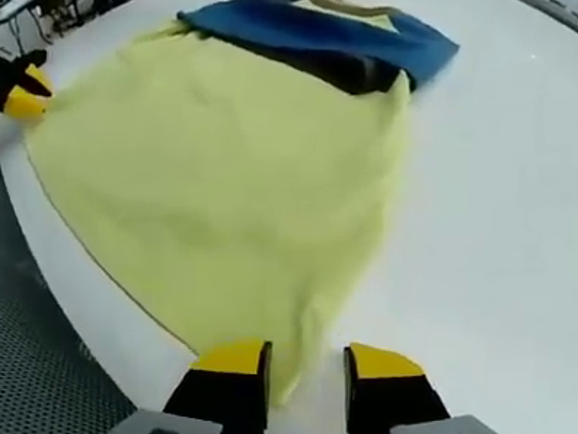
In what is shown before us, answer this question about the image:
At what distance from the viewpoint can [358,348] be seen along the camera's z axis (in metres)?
0.106

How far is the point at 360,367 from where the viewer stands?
93mm

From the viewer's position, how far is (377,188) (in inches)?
6.40

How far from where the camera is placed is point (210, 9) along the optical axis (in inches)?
12.77

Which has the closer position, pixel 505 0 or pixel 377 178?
pixel 377 178

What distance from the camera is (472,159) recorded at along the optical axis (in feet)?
0.611

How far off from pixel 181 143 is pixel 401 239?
0.153 m

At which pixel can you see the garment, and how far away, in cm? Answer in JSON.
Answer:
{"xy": [223, 159], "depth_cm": 18.7}

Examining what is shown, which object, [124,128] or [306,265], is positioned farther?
[124,128]

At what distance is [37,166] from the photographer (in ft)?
0.652

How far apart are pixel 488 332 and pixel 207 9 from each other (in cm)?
43.7

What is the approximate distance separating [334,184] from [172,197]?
0.094m

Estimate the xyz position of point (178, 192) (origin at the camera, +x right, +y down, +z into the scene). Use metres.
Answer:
(-0.066, -0.014, 0.174)

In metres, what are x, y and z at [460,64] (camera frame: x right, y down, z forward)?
(0.185, -0.163, 0.265)

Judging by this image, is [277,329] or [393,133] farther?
[393,133]

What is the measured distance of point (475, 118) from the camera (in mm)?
212

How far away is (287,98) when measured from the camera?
0.725 ft

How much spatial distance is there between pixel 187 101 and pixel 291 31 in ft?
0.459
